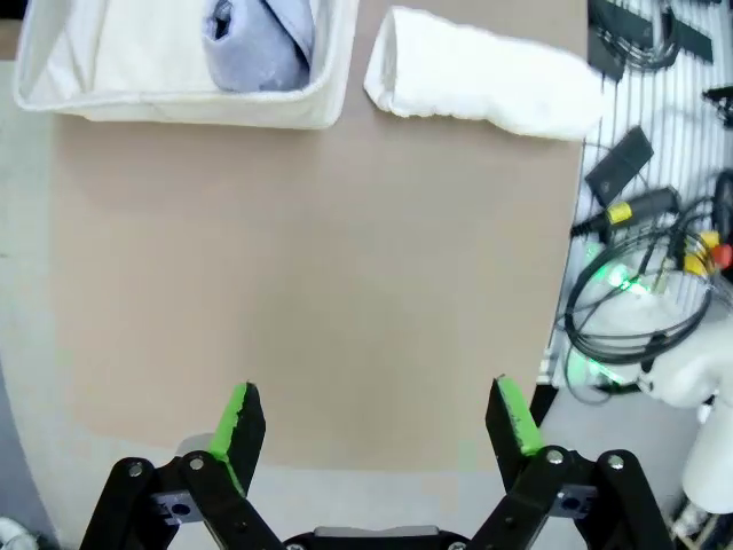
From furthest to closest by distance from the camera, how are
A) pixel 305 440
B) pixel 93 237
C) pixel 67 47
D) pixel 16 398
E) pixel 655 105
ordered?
pixel 16 398, pixel 655 105, pixel 305 440, pixel 93 237, pixel 67 47

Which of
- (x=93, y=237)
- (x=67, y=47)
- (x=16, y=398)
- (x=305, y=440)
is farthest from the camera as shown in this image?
(x=16, y=398)

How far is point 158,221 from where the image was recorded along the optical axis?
387 mm

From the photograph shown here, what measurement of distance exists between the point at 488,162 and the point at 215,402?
39.6cm

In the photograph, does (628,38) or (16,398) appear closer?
(628,38)

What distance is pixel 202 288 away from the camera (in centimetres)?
40.7

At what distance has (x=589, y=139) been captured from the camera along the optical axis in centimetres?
54.9

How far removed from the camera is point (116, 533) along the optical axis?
0.067 metres

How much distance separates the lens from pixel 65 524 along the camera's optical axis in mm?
1474

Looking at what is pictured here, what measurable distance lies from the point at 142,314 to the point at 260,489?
4.364ft

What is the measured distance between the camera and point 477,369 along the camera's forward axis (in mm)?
459

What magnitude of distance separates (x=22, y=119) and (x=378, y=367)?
1549mm

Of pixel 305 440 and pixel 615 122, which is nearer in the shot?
pixel 305 440

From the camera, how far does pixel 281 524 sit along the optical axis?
151.3 centimetres

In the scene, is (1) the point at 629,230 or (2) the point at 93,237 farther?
(1) the point at 629,230

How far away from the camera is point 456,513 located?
157.8 centimetres

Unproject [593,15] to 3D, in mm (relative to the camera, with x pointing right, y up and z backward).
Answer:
(358, 413, -483)

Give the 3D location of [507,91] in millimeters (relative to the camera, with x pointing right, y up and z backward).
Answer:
(123, 162, -318)

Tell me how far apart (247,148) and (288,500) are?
1507mm

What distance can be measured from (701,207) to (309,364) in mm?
729

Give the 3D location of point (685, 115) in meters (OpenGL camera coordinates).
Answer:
(0.584, 0.300, -0.549)

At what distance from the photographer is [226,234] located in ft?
1.303

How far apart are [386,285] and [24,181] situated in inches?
58.81
